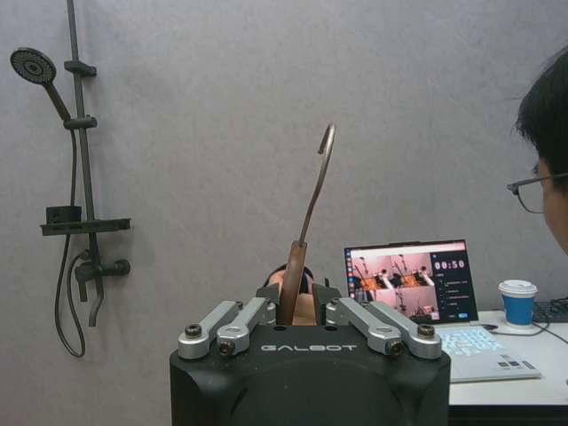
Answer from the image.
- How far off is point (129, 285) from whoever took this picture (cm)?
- about 112.0 cm
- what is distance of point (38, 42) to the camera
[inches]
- about 44.2 in
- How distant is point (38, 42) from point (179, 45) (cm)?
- about 53.8 cm
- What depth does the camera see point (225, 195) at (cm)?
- about 107.0 cm
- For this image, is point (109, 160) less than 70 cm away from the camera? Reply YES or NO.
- NO
